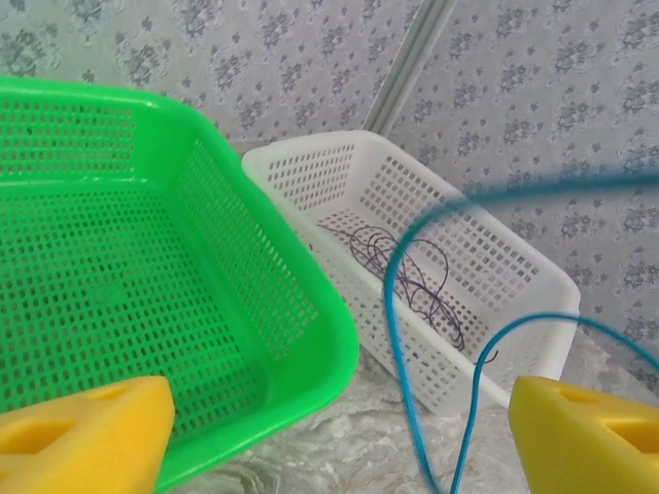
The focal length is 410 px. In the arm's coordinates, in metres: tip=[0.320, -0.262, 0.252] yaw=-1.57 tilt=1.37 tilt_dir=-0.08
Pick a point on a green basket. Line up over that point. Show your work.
Green basket: at (149, 262)
Where the gripper would land: below the image
Gap right in the image ≈ -0.108 m
Gap up in the image ≈ 0.242 m
Image right, in the arm's axes = (cos(yaw), sin(yaw)) = (cos(-1.57), sin(-1.57)) = (0.001, -1.000)
Image up, in the arm's axes = (-sin(yaw), cos(yaw)) = (1.000, 0.001)
Move = gap right × image right + gap up × image up = -0.108 × (0.001, -1.000) + 0.242 × (1.000, 0.001) = (0.242, 0.108) m
New position = tip + move = (0.320, -0.262) + (0.242, 0.108) = (0.562, -0.154) m
Length of the move = √(0.242² + 0.108²) = 0.265 m
Already lined up (within 0.02 m)? 0.265 ≥ 0.02, so no
